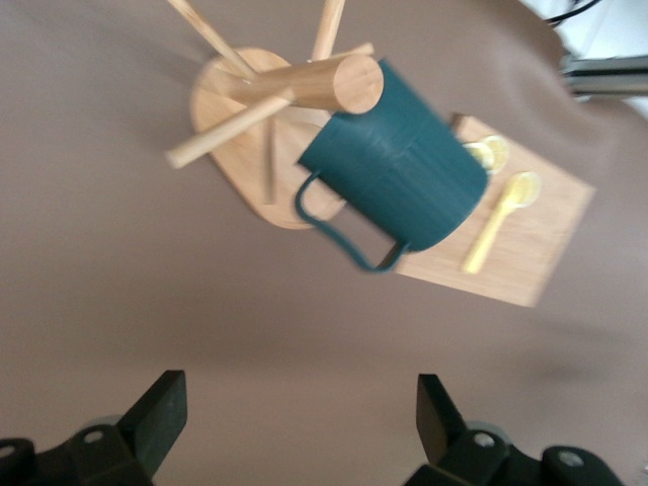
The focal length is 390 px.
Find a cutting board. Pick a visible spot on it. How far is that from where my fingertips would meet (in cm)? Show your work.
Where the fingertips would meet: pixel (302, 395), depth ≈ 16.4 cm
Cutting board: pixel (534, 235), depth ≈ 66.5 cm
Ahead = object depth - fingertip depth = 66.5 - 16.4 = 50.1 cm
Right of the fingertips ≈ 36.3 cm
Down from the fingertips ≈ -8.3 cm
Distance = sqrt(ahead^2 + right^2 + down^2) = sqrt(50.1^2 + 36.3^2 + (-8.3)^2) = 62.4 cm
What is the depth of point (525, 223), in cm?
64.6
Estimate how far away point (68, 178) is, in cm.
38.7
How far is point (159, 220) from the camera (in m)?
0.434
